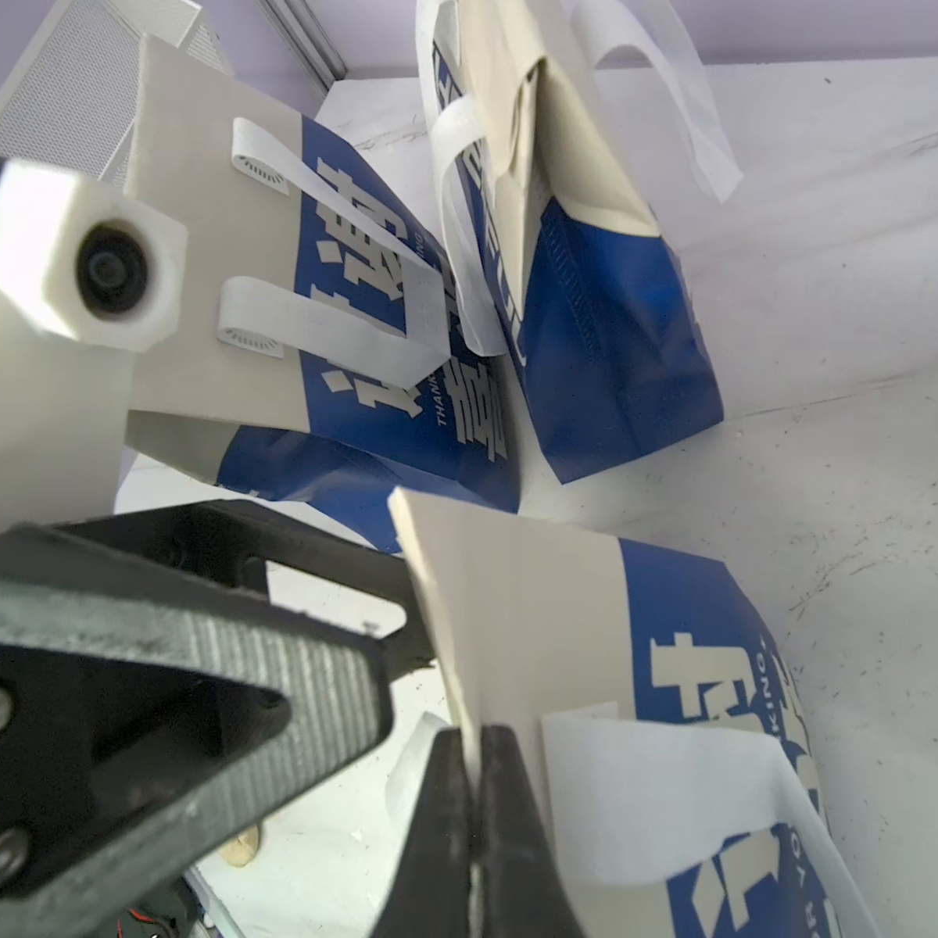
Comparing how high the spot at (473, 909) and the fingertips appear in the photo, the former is lower.
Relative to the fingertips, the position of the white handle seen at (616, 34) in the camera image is higher.
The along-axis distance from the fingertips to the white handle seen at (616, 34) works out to 13.6 cm.
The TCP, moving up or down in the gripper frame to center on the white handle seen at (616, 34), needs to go 12.5 cm up.
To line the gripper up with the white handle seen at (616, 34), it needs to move 4.3 cm right.
